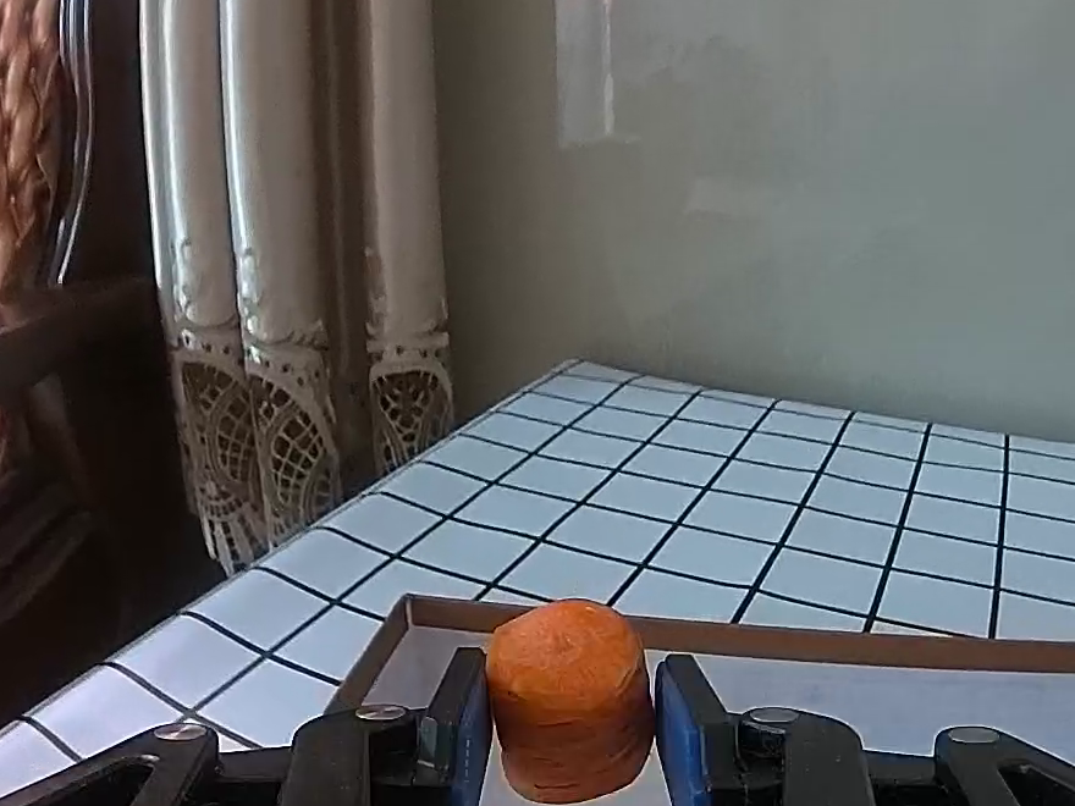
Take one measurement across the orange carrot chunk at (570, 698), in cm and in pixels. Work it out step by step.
True size ≈ 3.3 cm
Edges: (555, 602), (587, 801)
Apparent size = √((587 − 555)² + (801 − 602)²) = 202 px
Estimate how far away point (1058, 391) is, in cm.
49.0
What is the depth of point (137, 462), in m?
0.633
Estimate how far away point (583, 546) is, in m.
0.381
